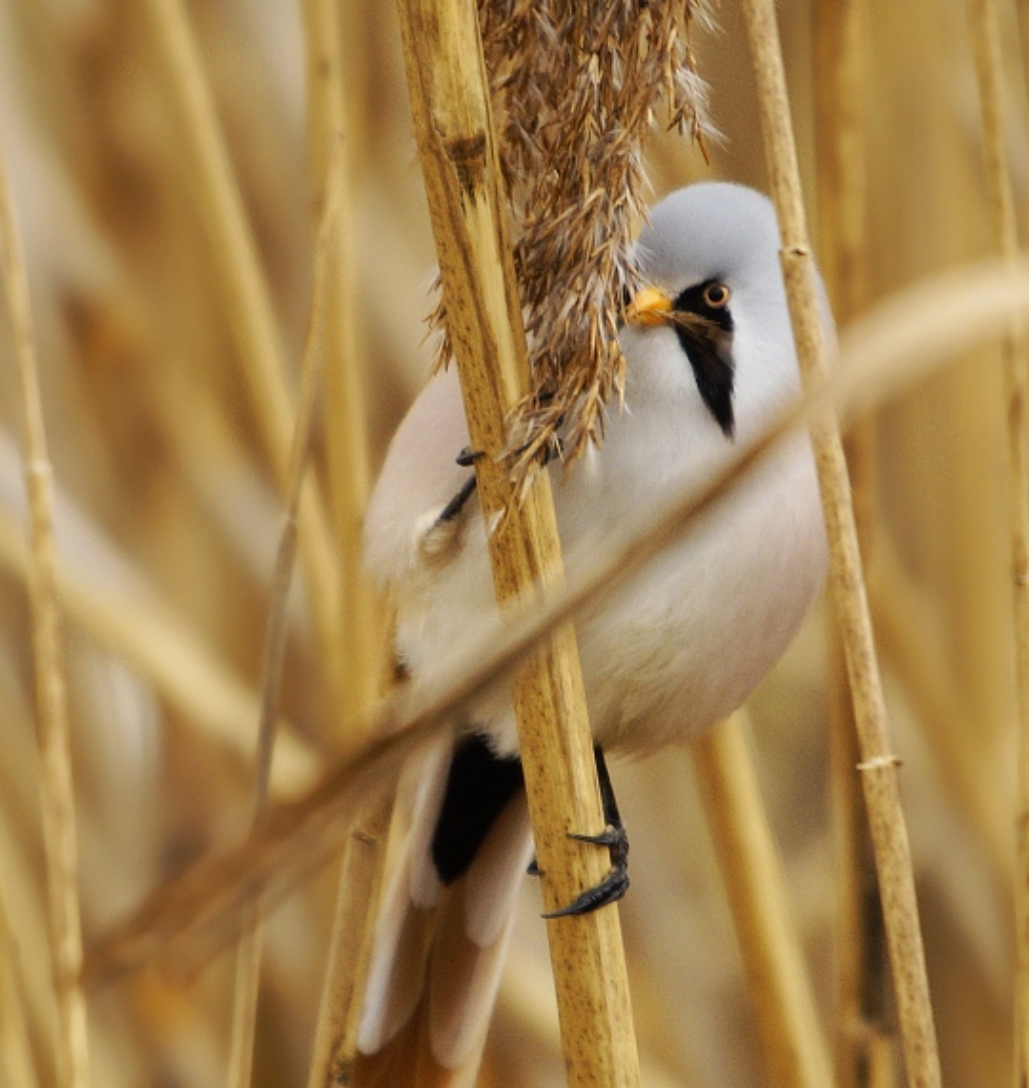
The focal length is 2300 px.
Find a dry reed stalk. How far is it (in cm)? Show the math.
Position in the image: (275, 618)
Edges: (237, 1083), (336, 161)
Span in pixels = √((336 − 237)² + (1083 − 161)²) = 927 px
Physical span ≈ 12.8 cm
Depth = focal length × physical span / span in pixels = 2300 × 12.8 / 927 = 31.8 cm
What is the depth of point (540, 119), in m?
0.28
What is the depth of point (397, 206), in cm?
47.0
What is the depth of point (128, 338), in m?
0.47
